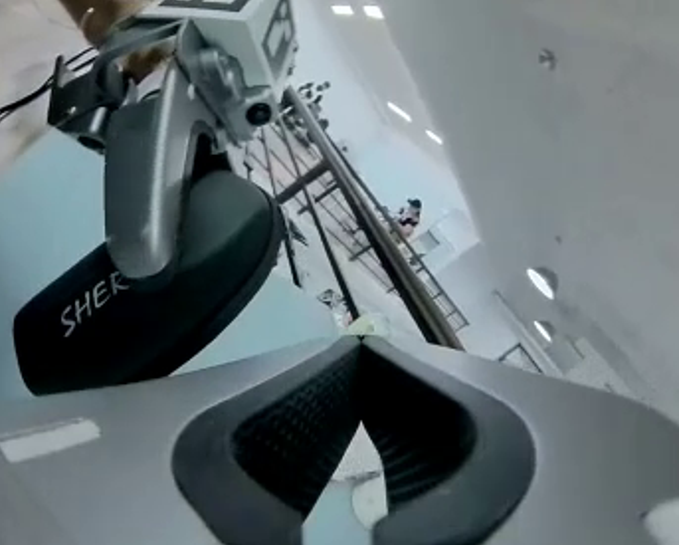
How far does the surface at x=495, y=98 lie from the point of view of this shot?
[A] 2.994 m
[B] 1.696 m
[A] 2.994 m
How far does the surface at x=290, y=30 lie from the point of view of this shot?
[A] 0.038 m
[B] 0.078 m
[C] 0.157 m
[C] 0.157 m
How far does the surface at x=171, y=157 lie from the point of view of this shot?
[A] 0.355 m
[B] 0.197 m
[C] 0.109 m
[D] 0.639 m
[C] 0.109 m
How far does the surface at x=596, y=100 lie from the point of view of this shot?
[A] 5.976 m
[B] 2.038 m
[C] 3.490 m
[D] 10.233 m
[B] 2.038 m
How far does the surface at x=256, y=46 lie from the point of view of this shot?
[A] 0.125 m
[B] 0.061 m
[A] 0.125 m
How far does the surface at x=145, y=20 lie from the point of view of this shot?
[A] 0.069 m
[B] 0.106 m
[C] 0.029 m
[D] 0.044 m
[B] 0.106 m
